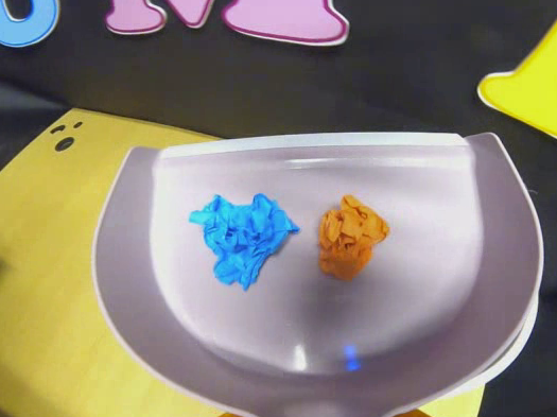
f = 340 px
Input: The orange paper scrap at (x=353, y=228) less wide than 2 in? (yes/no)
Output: Yes.
